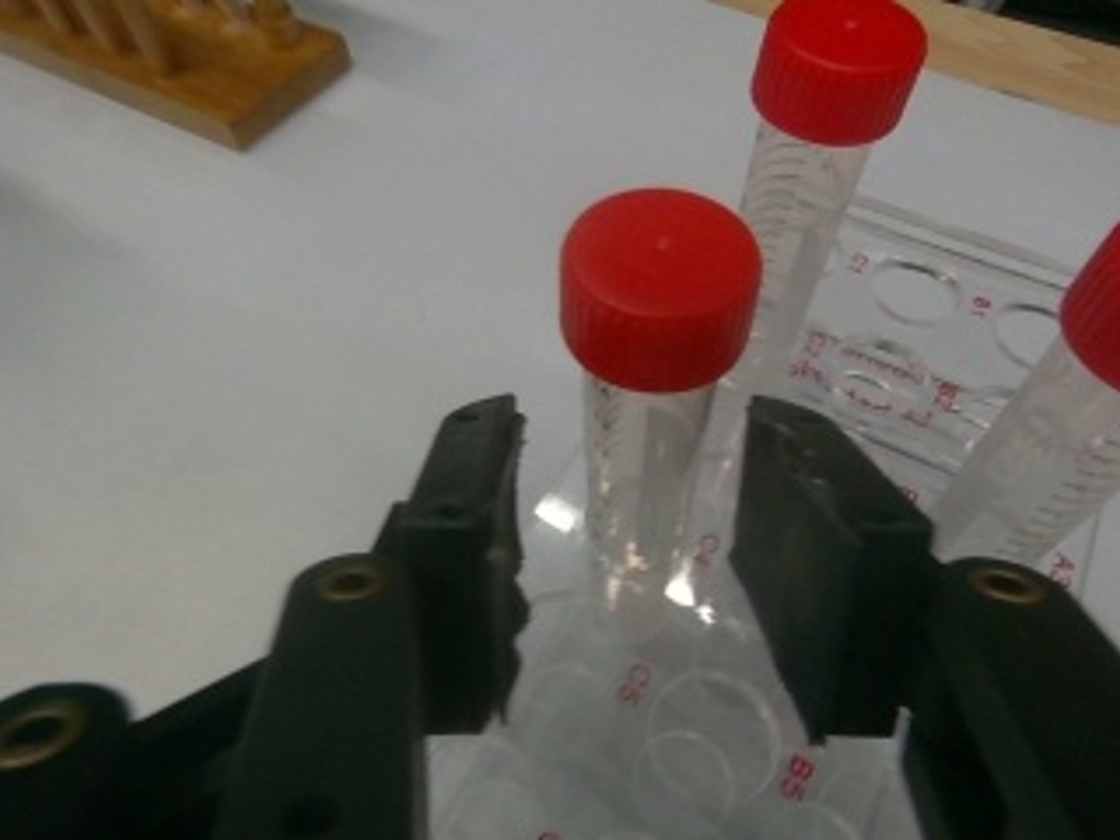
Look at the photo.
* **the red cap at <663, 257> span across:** 1.6 cm
